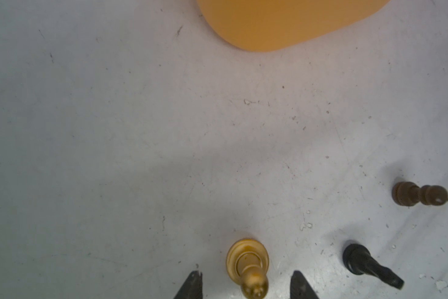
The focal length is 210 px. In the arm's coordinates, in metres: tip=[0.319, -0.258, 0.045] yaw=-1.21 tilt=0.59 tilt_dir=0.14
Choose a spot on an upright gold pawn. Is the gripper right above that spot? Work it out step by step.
Upright gold pawn: pixel (247, 261)
Where the gripper would land: (241, 280)
Error right in the image ≈ 0.006 m
Error up in the image ≈ 0.003 m
Image right, in the arm's axes = (cos(yaw), sin(yaw)) = (cos(-1.21), sin(-1.21)) = (0.353, -0.936)
Image up, in the arm's axes = (-sin(yaw), cos(yaw)) = (0.936, 0.353)
Move = error right × image right + error up × image up = 0.006 × (0.353, -0.936) + 0.003 × (0.936, 0.353) = (0.005, -0.005) m
Target = tip + move = (0.319, -0.258) + (0.005, -0.005) = (0.324, -0.263) m
Distance to move = √(0.005² + (-0.005)²) = 0.007 m
Lined up (within 0.02 m)? 0.007 < 0.02, so yes
